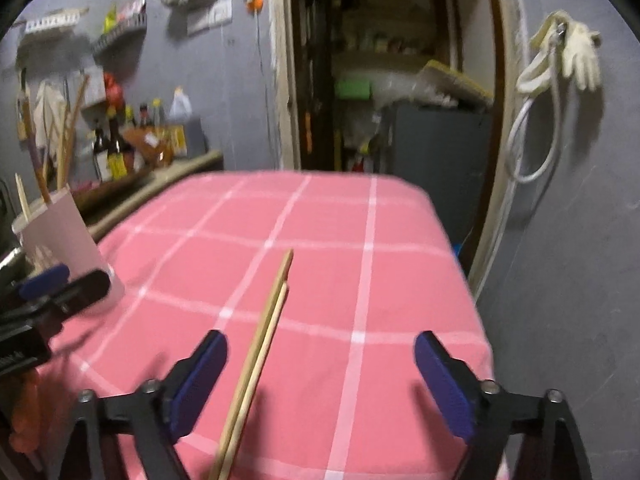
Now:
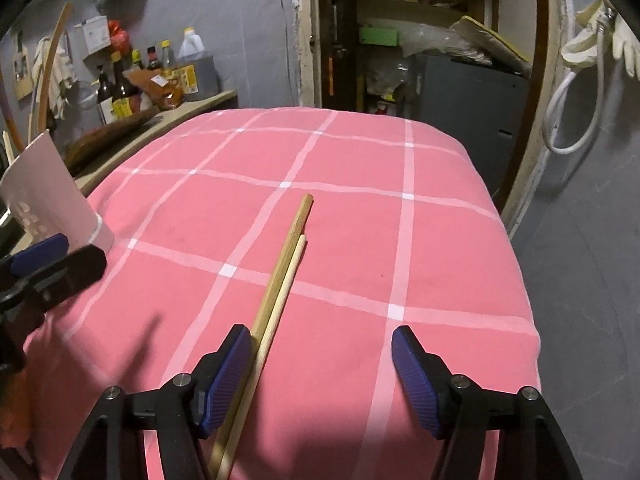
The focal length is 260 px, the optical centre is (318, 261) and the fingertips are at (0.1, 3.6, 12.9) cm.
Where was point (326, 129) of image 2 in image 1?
[302, 192]
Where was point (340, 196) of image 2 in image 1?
[313, 250]
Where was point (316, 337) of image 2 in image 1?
[296, 360]
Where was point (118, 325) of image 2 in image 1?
[132, 357]
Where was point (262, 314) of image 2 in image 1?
[255, 346]
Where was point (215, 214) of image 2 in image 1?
[213, 269]
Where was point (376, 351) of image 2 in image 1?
[342, 368]
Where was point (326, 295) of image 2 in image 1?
[303, 328]
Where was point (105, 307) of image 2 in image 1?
[120, 343]
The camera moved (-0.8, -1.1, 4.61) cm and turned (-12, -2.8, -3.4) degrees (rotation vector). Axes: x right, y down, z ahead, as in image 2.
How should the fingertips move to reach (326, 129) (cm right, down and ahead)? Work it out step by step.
In image 1: (302, 192)
Lens distortion: small
With the camera's turn undone = (302, 192) rotated by (12, 2.8, 3.4) degrees = (320, 129)
Disparity in x = 320 - 326 = -6 px, too small to triangulate
Depth: about 29.1 cm
Right of the camera: about 1.0 cm
Down from the camera: about -16.2 cm
From the fingertips = (right, down, depth) - fingertips = (1.0, -16.2, 29.1) - (0.1, 3.6, 12.9) = (0.9, -19.8, 16.2) cm
Would the fingertips close on that exact spot? no
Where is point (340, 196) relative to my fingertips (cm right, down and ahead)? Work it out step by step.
In image 1: (313, 250)
Lens distortion: small
With the camera's turn undone = (313, 250) rotated by (12, 2.8, 3.4) degrees = (328, 194)
Disparity in x = 328 - 340 = -12 px
Pixels from centre = 328 - 318 = 10 px
Depth = (focal length * move right - pixels from centre * move ahead) / disparity = (260 * (-0.8) - 10 * 4.61) / (-12) = (-208 - 46.1) / (-12) = -254.1 / (-12) = 21.2 cm
Right of the camera = (x - centre x) * depth / focal length = (340 - 318) * 21.2 / 260 = 1.8 cm
Down from the camera = (y - centre y) * depth / focal length = (196 - 261) * 21.2 / 260 = -5.3 cm
From the fingertips = (right, down, depth) - fingertips = (1.8, -5.3, 21.2) - (0.1, 3.6, 12.9) = (1.7, -8.9, 8.3) cm
Would the fingertips close on that exact spot? no
